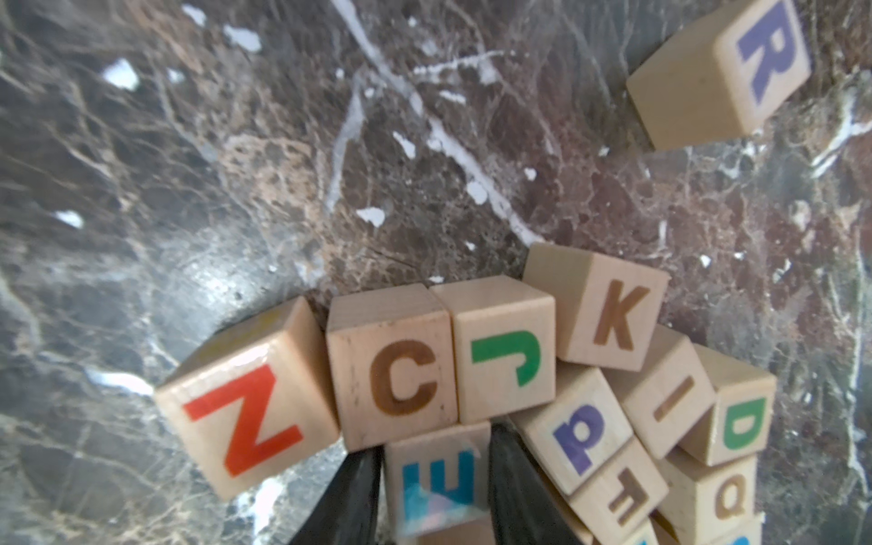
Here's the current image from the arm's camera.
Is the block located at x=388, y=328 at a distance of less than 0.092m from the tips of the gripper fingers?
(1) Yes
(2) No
(1)
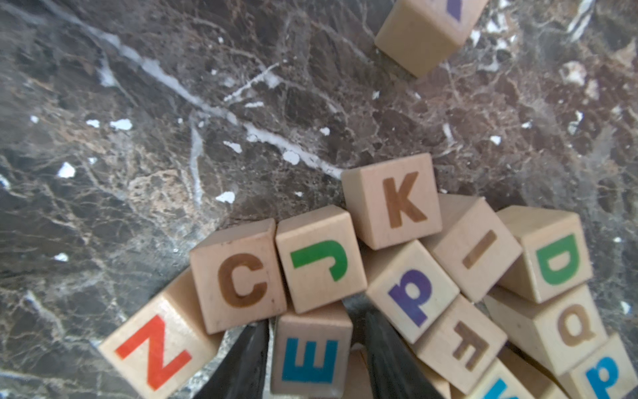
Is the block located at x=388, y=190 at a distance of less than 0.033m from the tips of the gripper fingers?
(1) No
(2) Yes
(1)
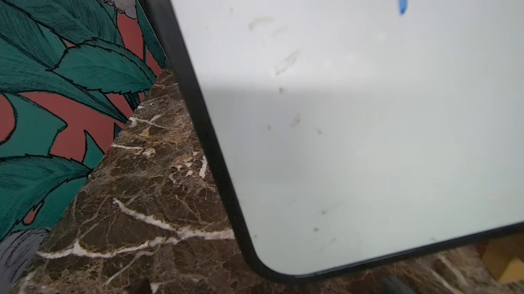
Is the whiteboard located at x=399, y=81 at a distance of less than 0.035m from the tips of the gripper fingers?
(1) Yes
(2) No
(2)
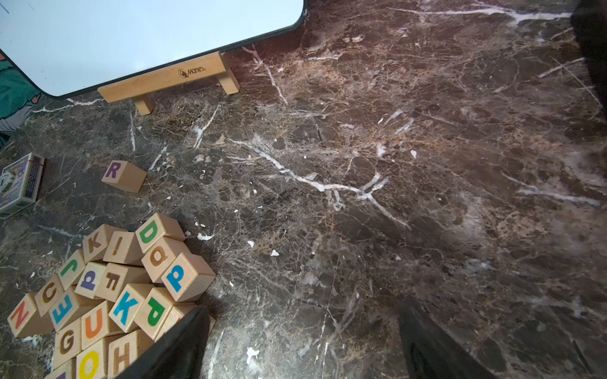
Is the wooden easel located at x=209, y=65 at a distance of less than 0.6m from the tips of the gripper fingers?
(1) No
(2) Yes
(2)
